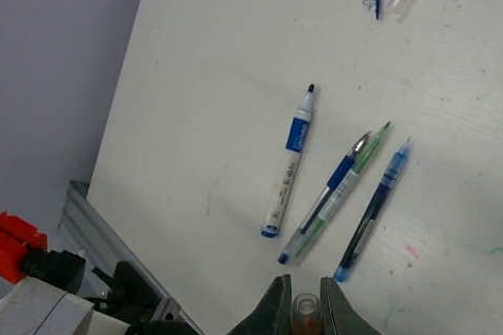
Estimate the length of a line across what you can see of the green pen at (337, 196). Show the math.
Real span ≈ 14.2 cm
Edge pixels: (284, 263), (387, 134)
Span in the image = sqrt((387 - 284)^2 + (263 - 134)^2) = 165 px
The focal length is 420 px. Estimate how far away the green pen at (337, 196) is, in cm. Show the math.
Depth = focal length * real span / span in the image = 420 * 14.2 / 165 = 36.1 cm
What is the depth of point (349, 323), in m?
0.098
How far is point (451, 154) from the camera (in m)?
0.286
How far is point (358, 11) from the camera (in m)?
0.335
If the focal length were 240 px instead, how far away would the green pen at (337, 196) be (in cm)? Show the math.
Depth = focal length * real span / span in the image = 240 * 14.2 / 165 = 20.7 cm
